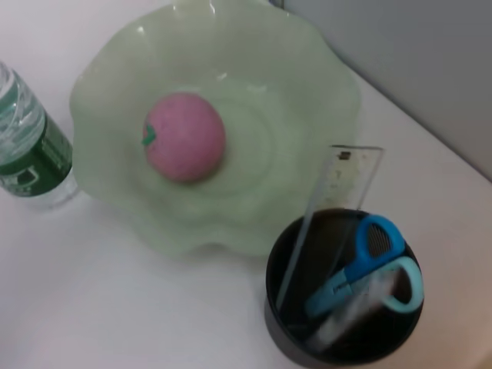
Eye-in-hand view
Q1. From where this photo was taken, how far away is the bottle (mm)? A rough figure will do. Write numbers in words.
A1. Three hundred one millimetres

Q2. Determine whether the pink peach is wider than 100 millimetres. Reply YES or NO.
A2. NO

Q3. Straight-line distance, the bottle at (27, 147) to the pink peach at (185, 137) (mm)? A rough figure will do. Write numbers in words.
A3. One hundred three millimetres

